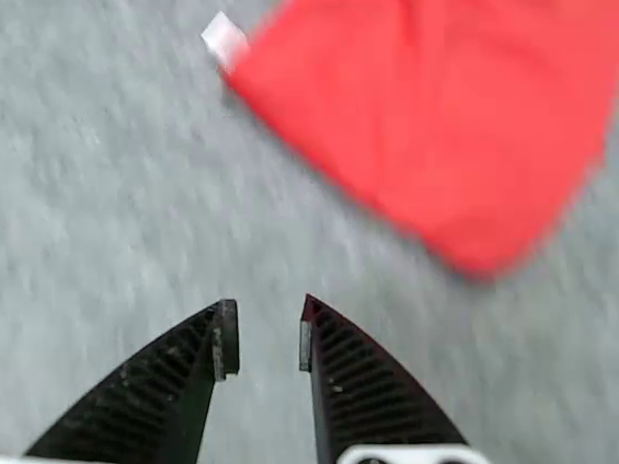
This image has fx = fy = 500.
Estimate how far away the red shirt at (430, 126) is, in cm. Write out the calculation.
Actual size ≈ 14.3 cm
Endpoints: (268, 126), (608, 126)
Apparent size = 608 - 268 = 340 px
Distance from the camera = focal length × actual size / apparent size = 500 × 14.3 / 340 = 21.0 cm
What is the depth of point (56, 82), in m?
0.214
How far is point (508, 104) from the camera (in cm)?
20.9
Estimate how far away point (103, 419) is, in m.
0.088
